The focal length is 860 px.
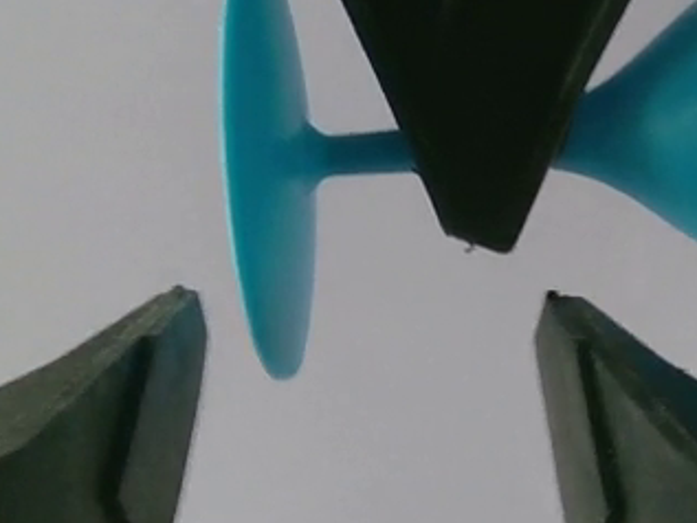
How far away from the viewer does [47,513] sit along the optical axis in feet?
0.295

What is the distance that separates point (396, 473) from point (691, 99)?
630 millimetres

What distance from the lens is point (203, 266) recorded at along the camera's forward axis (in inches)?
28.78

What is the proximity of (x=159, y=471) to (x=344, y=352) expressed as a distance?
0.603 metres

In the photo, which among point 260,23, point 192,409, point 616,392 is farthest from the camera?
point 192,409

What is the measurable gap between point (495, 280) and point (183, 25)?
34.3cm

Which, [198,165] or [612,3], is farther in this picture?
[198,165]

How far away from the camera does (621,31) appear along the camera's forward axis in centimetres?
72.2

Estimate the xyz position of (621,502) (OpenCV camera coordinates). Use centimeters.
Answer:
(3.1, 2.8, 9.9)

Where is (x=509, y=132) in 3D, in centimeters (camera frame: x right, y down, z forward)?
(2.5, -2.0, 13.2)

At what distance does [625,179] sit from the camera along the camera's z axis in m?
0.137

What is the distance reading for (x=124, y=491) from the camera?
0.369ft

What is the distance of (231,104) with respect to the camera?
4.50 inches

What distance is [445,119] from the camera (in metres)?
0.132

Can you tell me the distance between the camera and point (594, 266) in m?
0.722

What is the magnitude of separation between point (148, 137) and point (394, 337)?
0.875ft

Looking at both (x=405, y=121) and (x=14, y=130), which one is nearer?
(x=405, y=121)

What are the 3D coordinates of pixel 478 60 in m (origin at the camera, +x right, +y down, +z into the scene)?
(0.019, -0.030, 0.127)

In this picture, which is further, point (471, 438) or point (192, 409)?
point (471, 438)

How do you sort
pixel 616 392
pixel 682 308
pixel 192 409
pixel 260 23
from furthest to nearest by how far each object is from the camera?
pixel 682 308, pixel 192 409, pixel 260 23, pixel 616 392

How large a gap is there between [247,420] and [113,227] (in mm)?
195

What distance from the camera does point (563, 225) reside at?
0.725m

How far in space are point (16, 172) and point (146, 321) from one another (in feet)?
2.162
